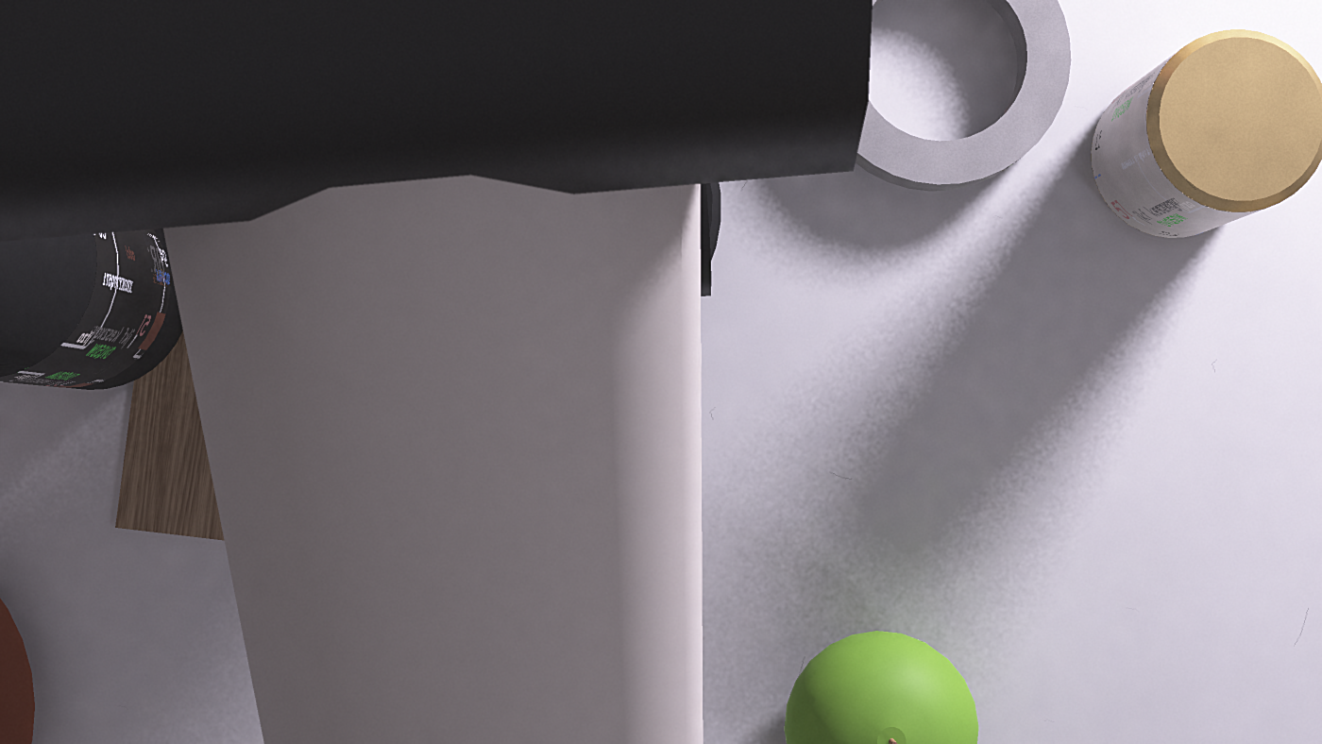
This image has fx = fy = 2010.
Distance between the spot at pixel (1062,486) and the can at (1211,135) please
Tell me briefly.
Somewhere around 18 centimetres.
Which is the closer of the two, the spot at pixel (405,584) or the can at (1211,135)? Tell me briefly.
the spot at pixel (405,584)
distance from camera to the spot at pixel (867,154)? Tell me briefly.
The camera is 89 centimetres from the spot at pixel (867,154).
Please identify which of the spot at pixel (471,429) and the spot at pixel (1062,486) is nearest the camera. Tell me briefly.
The spot at pixel (471,429) is nearer.
